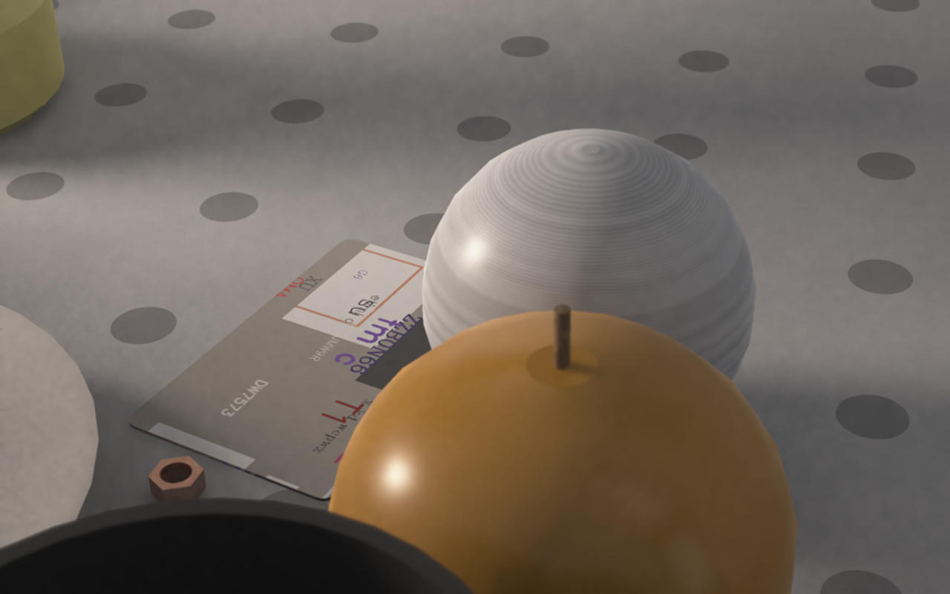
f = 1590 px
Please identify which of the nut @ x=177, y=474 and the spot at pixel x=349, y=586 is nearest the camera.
The spot at pixel x=349, y=586
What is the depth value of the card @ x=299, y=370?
355 mm
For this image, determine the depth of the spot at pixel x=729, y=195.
417 mm
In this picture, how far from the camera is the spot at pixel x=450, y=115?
459 mm
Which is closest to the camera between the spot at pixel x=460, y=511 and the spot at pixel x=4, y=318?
The spot at pixel x=460, y=511
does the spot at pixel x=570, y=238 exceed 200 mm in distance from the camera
Yes
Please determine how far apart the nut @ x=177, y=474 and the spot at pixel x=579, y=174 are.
104 mm
